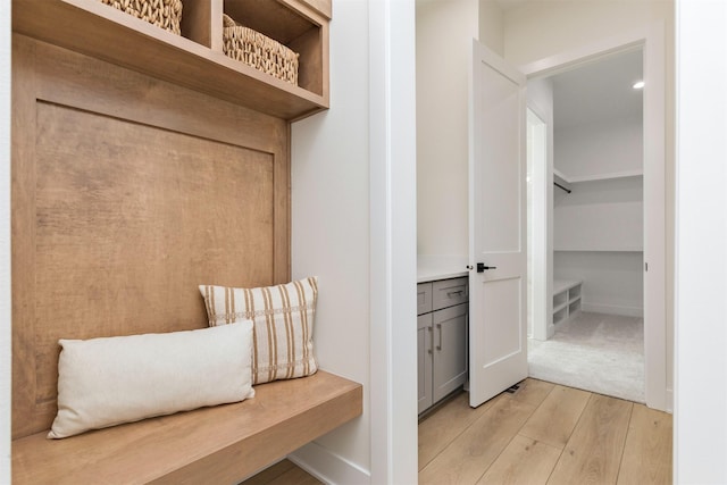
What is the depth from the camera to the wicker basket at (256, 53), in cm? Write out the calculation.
Edges: (223, 33), (298, 73)
Physical size across the view ~ 32.3 cm
Apparent size = sqrt((298 - 223)**2 + (73 - 33)**2) = 85 px
Focal length ~ 360 px
Depth = focal length * physical size / apparent size = 360 * 32.3 / 85 = 136.8 cm
